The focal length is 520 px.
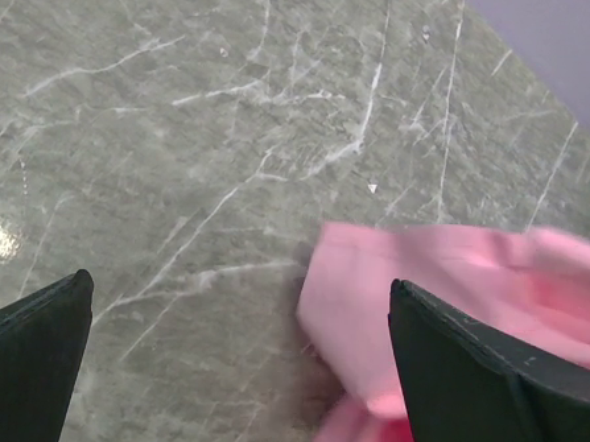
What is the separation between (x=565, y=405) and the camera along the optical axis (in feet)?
0.216

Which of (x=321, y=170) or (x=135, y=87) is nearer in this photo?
(x=135, y=87)

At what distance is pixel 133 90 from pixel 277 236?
0.504ft

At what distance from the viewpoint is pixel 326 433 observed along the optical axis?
1.310 feet

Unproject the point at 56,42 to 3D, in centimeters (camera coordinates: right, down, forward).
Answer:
(-16.0, -11.9, 33.5)

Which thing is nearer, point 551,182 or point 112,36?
point 112,36

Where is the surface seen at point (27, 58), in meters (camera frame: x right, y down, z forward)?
(-0.173, -0.105, 0.322)

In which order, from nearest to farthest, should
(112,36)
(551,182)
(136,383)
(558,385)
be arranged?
(558,385) < (136,383) < (112,36) < (551,182)

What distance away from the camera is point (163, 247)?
0.355m

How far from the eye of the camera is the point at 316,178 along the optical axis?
44.1 cm

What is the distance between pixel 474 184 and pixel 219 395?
356mm

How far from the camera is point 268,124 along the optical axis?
0.422 metres

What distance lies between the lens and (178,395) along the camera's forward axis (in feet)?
1.129

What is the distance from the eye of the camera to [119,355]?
12.83 inches

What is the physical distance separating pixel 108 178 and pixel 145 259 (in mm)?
60

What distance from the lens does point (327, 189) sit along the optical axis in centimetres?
44.7

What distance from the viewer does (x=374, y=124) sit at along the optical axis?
1.613ft

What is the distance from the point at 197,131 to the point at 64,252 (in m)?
0.132

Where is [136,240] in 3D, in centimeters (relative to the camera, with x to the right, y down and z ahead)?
(-10.8, 1.3, 34.4)

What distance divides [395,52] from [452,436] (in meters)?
0.478

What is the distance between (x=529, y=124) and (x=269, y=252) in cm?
41.1

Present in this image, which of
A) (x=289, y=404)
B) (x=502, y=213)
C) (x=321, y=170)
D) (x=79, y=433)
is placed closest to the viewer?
(x=79, y=433)

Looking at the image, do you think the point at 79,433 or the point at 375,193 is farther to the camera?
the point at 375,193
